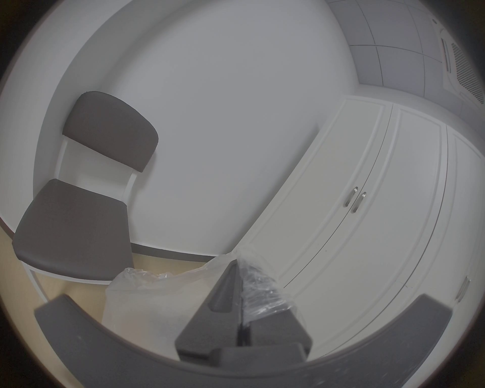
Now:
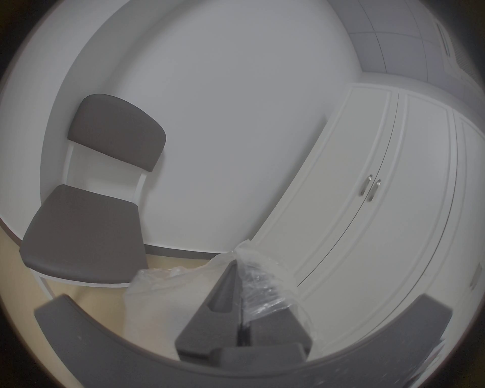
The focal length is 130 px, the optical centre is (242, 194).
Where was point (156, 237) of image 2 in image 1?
[143, 236]
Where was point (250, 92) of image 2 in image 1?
[245, 99]
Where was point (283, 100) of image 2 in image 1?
[277, 109]
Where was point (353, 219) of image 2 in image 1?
[336, 228]
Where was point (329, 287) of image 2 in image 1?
[311, 293]
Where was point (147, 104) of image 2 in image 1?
[143, 104]
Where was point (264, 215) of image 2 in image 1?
[251, 219]
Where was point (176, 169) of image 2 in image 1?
[166, 170]
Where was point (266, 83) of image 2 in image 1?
[261, 91]
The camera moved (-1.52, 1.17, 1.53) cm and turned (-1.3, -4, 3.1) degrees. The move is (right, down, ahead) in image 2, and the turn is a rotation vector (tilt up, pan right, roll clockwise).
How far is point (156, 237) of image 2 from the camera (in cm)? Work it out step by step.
Same point in image 1: (143, 236)
Lens distortion: too large to triangulate
Depth by eye ≈ 72.7 cm
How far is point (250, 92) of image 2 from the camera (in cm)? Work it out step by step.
Same point in image 1: (245, 99)
Lens distortion: too large to triangulate
Depth by eye ≈ 59.0 cm
